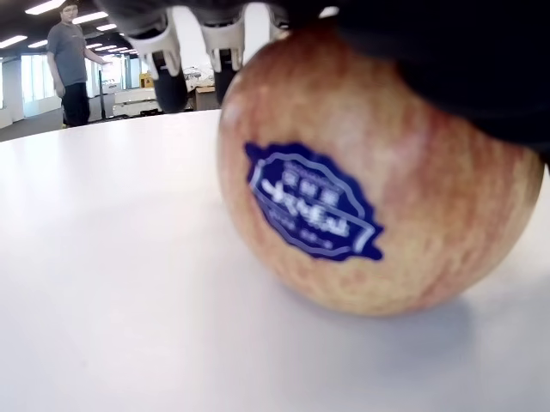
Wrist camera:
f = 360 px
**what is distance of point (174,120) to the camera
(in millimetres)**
Approximately 433 mm.

